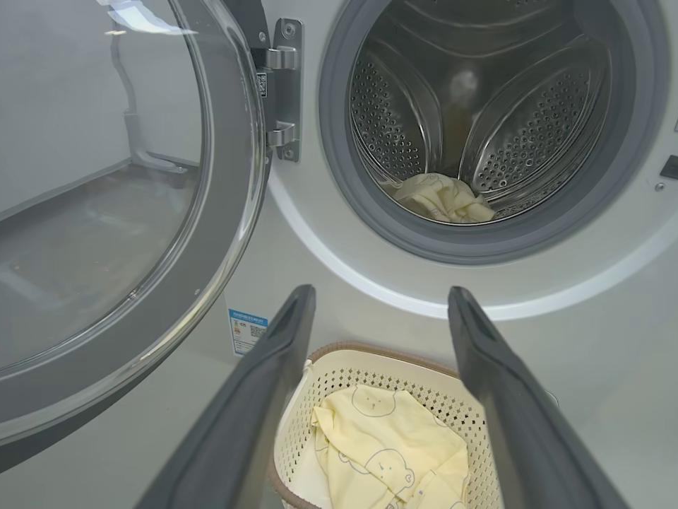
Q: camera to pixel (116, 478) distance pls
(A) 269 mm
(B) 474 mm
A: (B) 474 mm
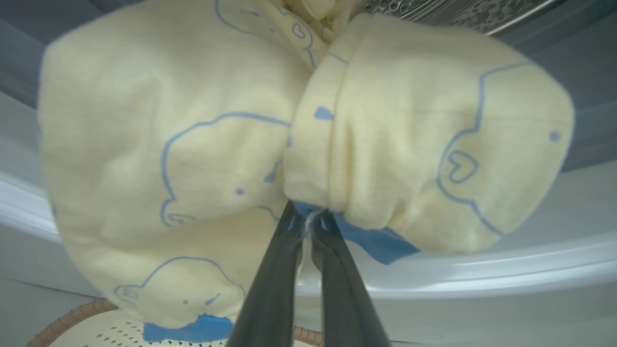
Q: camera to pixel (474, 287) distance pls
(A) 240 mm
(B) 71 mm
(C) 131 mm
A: (C) 131 mm
